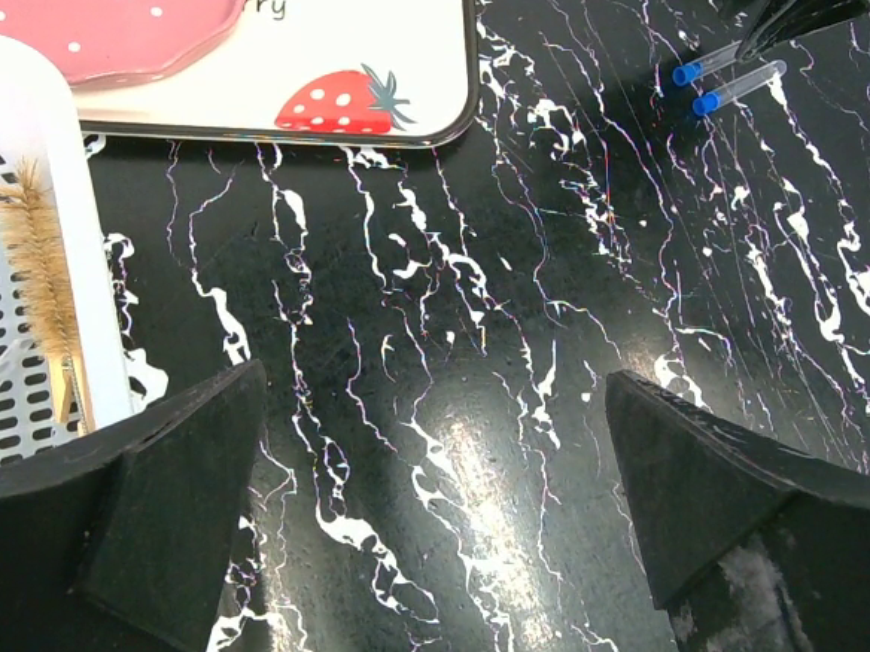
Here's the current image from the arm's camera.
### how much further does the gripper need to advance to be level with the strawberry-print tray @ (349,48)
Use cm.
29.2

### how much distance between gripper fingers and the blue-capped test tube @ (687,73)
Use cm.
37.0

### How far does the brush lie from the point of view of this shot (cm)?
27.2

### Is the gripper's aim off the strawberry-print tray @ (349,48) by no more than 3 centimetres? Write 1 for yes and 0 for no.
0

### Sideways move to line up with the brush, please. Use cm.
19.5 to the left

